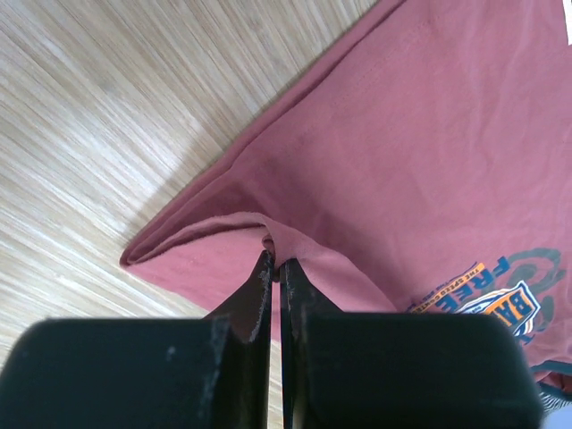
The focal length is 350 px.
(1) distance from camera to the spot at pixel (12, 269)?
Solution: 19.0cm
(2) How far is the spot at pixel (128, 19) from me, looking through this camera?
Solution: 14.0cm
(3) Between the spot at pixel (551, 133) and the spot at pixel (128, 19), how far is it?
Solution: 27.4cm
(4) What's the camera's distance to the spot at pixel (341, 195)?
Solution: 22.5cm
